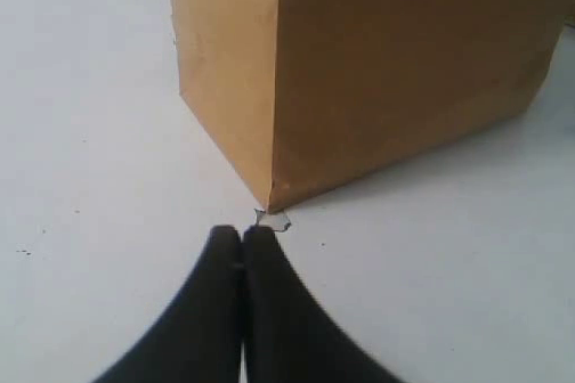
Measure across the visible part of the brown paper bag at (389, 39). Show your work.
True size ≈ 22.4 cm
Endpoints: (177, 39), (556, 39)
Size in the image = 556 - 177 = 379 px
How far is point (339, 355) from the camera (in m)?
0.07
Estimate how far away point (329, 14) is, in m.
0.24
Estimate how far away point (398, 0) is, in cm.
24.9
